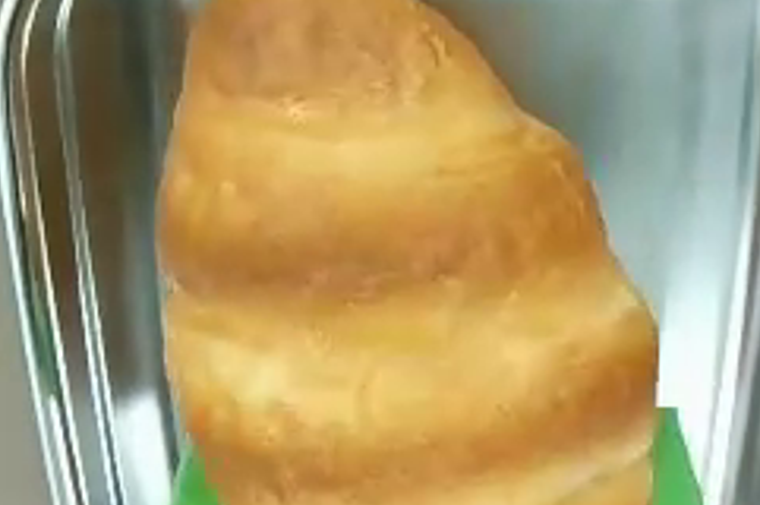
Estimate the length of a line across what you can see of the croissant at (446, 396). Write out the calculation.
Actual span ≈ 4.7 cm
Edge pixels: (199, 456), (653, 347)
Apparent span = sqrt((653 - 199)^2 + (456 - 347)^2) = 467 px
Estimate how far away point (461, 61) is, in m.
0.112
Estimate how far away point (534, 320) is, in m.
0.106
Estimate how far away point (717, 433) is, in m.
0.215
